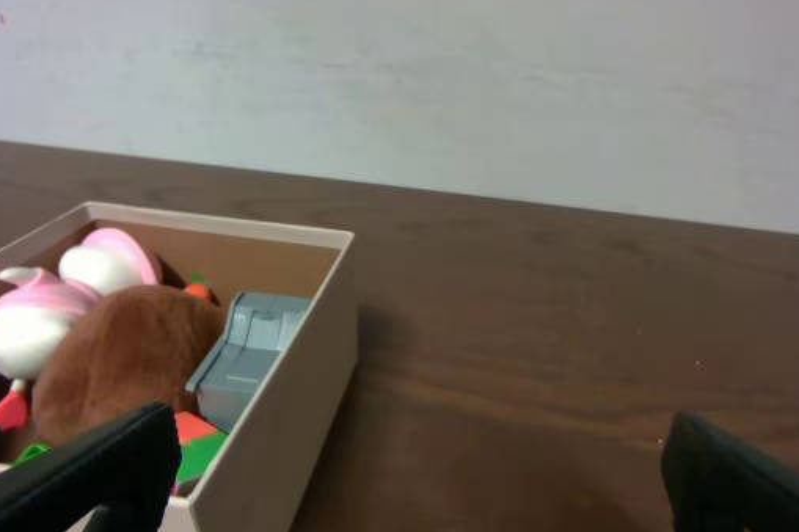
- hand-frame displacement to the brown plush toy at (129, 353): Left 13.6 centimeters, then down 6.8 centimeters, then forward 12.8 centimeters
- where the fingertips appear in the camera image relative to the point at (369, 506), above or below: Above
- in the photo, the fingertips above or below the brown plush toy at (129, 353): Below
